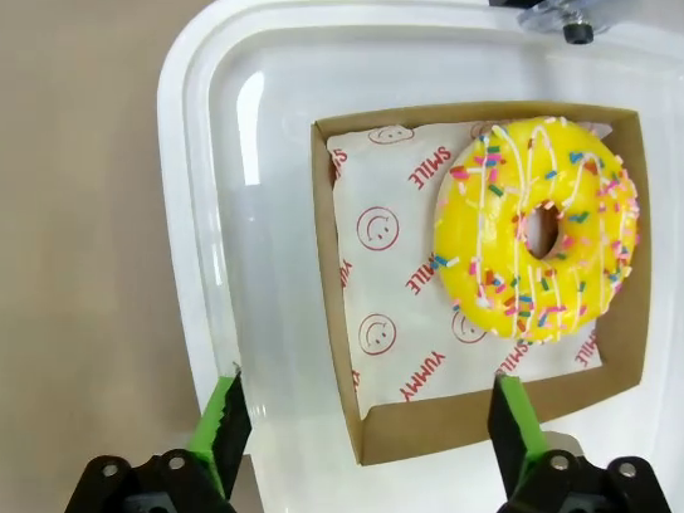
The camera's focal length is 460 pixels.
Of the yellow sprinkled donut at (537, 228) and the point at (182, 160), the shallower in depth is the point at (182, 160).
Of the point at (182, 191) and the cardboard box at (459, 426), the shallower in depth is the point at (182, 191).
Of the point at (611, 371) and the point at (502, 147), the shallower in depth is the point at (502, 147).
